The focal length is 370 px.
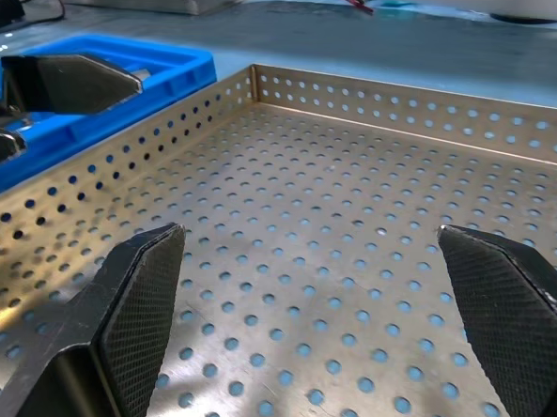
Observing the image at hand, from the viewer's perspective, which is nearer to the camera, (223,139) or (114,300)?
(114,300)

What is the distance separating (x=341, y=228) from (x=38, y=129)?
0.20 metres

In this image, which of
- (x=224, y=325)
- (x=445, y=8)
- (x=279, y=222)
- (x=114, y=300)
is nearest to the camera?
(x=114, y=300)

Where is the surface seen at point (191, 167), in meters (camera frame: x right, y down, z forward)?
(-0.069, -0.032, 0.295)

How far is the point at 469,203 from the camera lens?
0.785 ft

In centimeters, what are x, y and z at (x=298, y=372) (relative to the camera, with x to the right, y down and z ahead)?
(0.8, 7.0, 16.0)

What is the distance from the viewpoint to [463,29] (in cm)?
52.3

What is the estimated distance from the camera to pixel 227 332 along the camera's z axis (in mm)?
177

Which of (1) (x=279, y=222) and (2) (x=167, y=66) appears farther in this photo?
(2) (x=167, y=66)

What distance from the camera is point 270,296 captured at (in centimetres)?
19.3

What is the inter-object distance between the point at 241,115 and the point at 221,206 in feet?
0.45

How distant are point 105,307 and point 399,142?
281 millimetres

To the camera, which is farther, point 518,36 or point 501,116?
point 518,36

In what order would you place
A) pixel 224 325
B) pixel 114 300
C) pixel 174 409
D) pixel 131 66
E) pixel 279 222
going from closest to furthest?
1. pixel 114 300
2. pixel 174 409
3. pixel 224 325
4. pixel 279 222
5. pixel 131 66

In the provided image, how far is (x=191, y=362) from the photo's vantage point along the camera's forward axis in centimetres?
16.6

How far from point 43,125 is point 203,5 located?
2.078ft

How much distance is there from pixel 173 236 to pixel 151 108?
231 millimetres

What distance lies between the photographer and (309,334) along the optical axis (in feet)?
0.57

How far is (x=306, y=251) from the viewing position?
8.49 inches

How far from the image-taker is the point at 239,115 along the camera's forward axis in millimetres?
362

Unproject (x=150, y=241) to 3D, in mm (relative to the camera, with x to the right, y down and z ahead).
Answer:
(-29, 8, 84)

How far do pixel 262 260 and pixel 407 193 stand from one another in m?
0.11

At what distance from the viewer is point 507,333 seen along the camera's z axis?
0.07 meters
